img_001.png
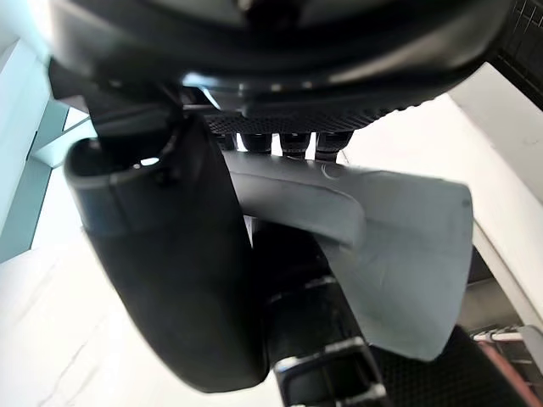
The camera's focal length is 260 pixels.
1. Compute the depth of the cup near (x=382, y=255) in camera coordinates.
0.081 metres
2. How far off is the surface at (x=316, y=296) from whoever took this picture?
0.064 metres
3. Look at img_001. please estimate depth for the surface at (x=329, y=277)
0.067 metres
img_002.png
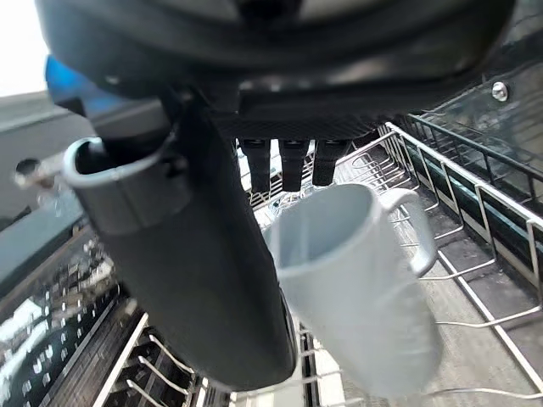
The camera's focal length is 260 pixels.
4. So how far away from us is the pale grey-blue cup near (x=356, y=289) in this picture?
0.122 metres
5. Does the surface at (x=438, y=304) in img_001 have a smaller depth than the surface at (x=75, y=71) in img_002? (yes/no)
No
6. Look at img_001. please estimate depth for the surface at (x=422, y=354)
0.079 metres
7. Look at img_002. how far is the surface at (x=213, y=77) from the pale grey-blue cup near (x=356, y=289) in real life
0.109 metres
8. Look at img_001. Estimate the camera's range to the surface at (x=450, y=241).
0.080 metres
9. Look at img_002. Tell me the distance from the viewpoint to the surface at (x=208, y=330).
0.065 metres
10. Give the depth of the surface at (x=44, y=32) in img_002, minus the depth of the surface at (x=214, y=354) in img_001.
-0.026 metres
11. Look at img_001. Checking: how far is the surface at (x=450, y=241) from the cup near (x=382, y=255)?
0.021 metres
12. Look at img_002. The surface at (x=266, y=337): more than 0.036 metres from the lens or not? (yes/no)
Yes
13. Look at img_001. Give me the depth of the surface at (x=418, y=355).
0.079 metres
